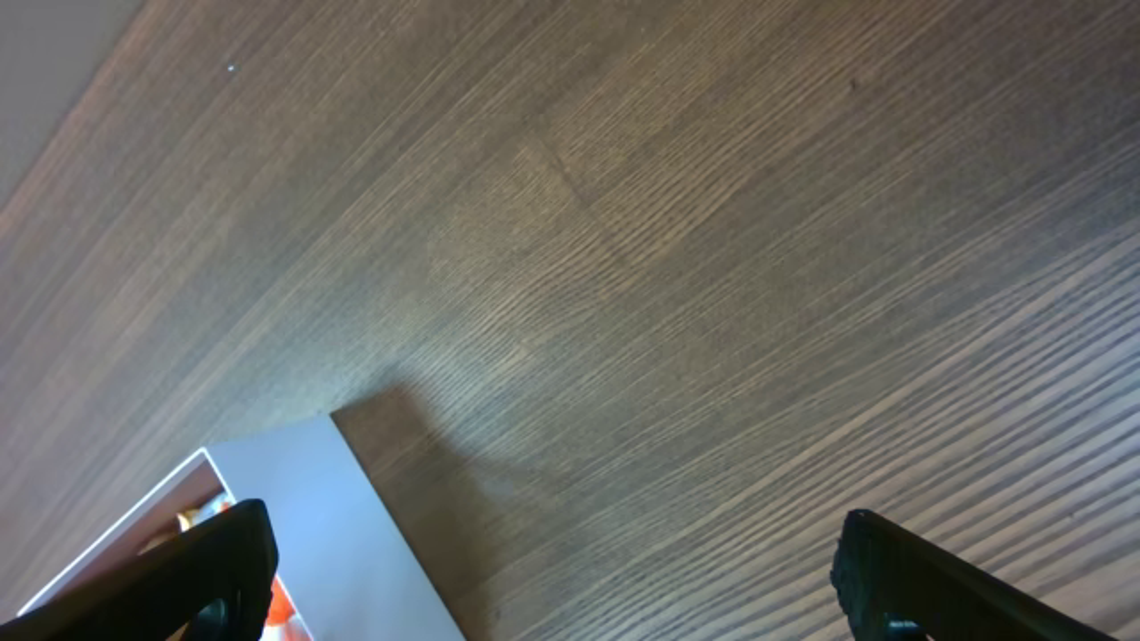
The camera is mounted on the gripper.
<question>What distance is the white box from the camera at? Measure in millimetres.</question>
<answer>304 mm.</answer>
